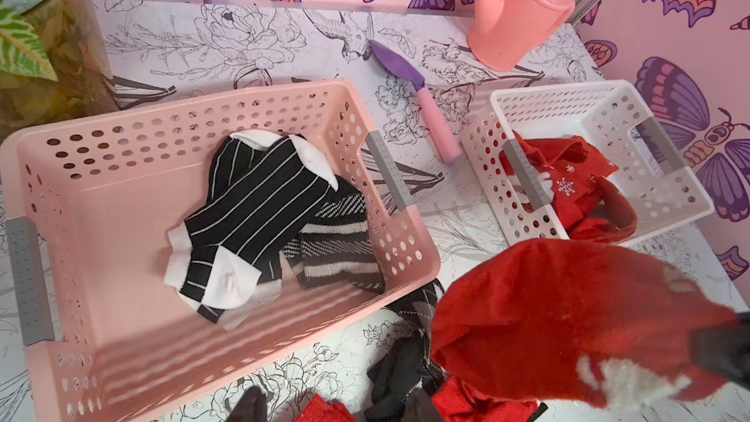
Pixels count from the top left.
If the gripper was sweeping leftward in the camera view to line up with the pink handle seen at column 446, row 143 and stopped now, which describes its error, overshot or stopped short?
Answer: Overshot
To hold on to the pink basket seen at column 103, row 180 for as long as possible while panning, which way should the camera go, right or left?
Answer: Left
Suppose a toy car drives from the pink basket seen at column 103, row 180 straight to the photo's left side. Does it have to cross the middle of the photo?
Answer: No
